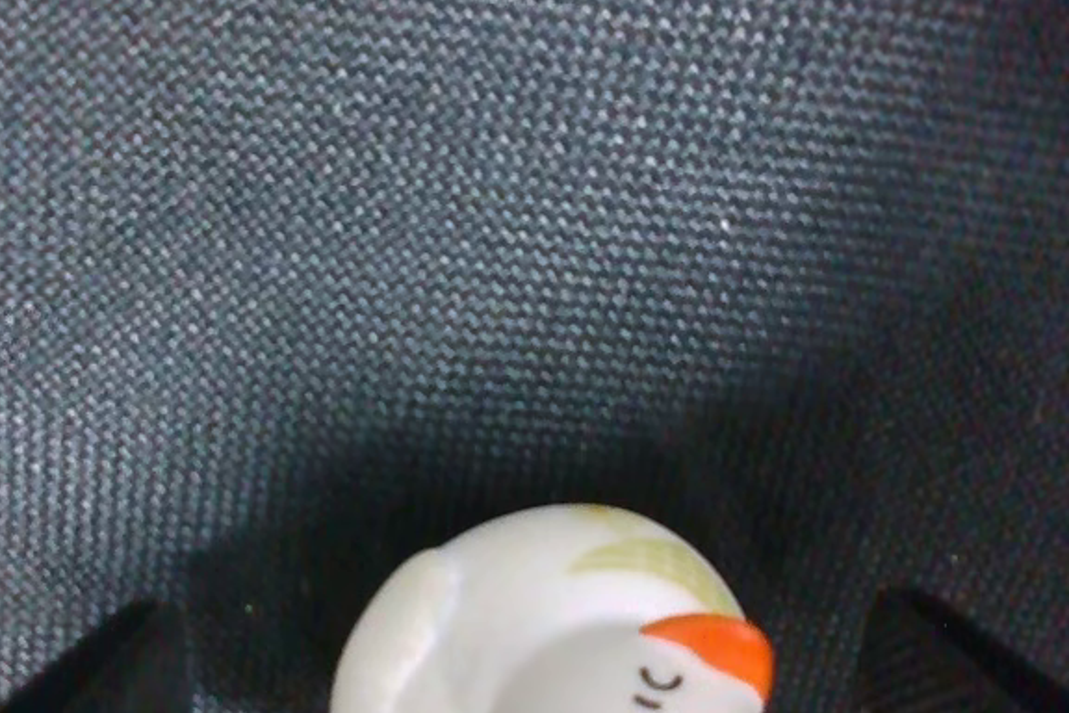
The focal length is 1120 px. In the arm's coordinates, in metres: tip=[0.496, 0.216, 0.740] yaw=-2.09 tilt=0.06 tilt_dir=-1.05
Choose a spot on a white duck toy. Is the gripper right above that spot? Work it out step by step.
White duck toy: pixel (539, 691)
Spot straight below the gripper: (516, 675)
Offset right in the picture ≈ 0.000 m
Offset up in the picture ≈ 0.012 m
Picture right, in the arm's axes = (cos(yaw), sin(yaw)) = (cos(-2.09), sin(-2.09)) = (-0.496, -0.868)
Picture up, in the arm's axes = (-sin(yaw), cos(yaw)) = (0.868, -0.496)
Move = offset right * picture right + offset up * picture up = 0.000 * (-0.496, -0.868) + 0.012 * (0.868, -0.496) = (0.010, -0.006) m
Goal = tip + move = (0.496, 0.216) + (0.010, -0.006) = (0.506, 0.210) m
Distance to move = sqrt(0.010^2 + (-0.006)^2) = 0.012 m
Lined up (within 0.02 m)? 0.012 < 0.02, so yes
